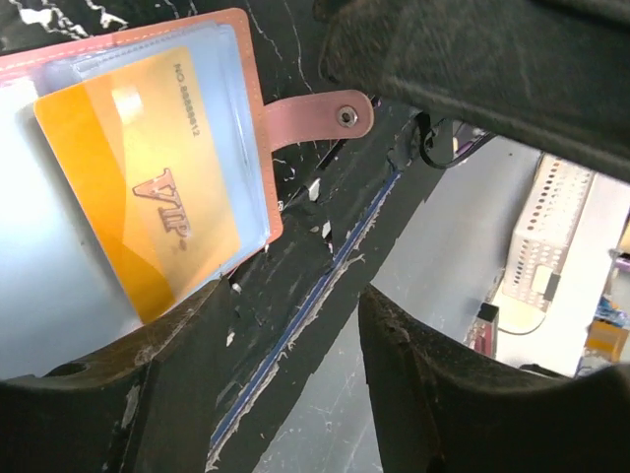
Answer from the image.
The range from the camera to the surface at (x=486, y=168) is 51.2cm.
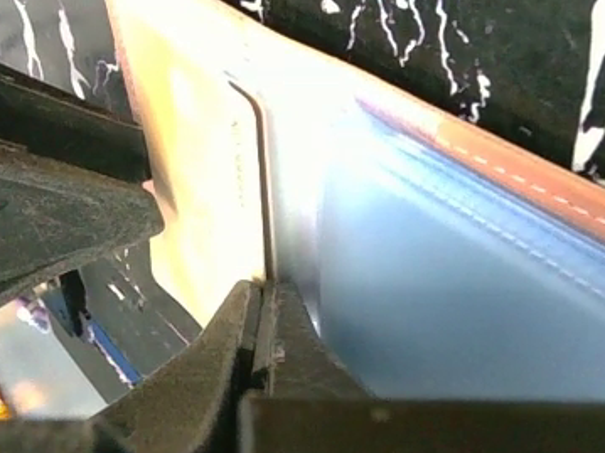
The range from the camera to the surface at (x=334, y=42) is 12.1cm.
